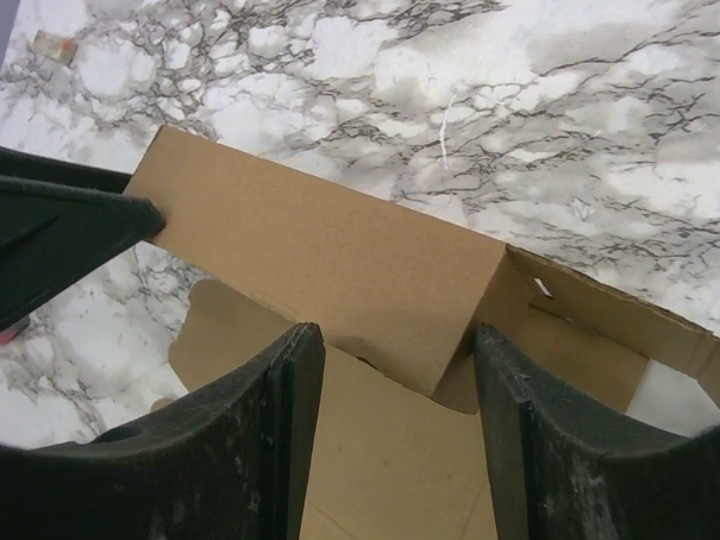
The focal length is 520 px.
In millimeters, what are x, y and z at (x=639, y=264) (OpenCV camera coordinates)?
(116, -2, 203)

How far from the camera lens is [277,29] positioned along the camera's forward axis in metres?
0.349

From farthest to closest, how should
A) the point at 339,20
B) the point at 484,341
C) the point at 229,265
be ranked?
the point at 339,20, the point at 229,265, the point at 484,341

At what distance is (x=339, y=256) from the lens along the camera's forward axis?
0.169 meters

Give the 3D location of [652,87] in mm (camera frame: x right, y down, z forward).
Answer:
(127, -79, 210)

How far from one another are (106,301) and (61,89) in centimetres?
22.4

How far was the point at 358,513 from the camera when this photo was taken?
0.253 metres

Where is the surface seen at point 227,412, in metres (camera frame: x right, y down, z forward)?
(-0.021, 0.023, 0.085)

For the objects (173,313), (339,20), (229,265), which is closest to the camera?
(229,265)

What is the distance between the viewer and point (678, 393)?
187 mm

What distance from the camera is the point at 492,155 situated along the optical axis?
0.811 feet

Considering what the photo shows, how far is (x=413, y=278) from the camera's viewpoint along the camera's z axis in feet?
0.504

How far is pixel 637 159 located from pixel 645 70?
41 millimetres

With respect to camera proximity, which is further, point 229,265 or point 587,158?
point 587,158

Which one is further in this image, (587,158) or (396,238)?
(587,158)

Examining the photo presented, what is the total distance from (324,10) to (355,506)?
11.40 inches

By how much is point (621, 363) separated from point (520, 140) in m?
0.112

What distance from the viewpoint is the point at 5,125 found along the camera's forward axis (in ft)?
1.791

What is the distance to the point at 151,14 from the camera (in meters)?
0.434

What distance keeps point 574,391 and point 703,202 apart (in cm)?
15.1

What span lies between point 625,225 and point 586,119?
5.3 cm

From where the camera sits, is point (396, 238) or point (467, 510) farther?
point (467, 510)

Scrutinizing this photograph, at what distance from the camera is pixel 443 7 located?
27.8 cm
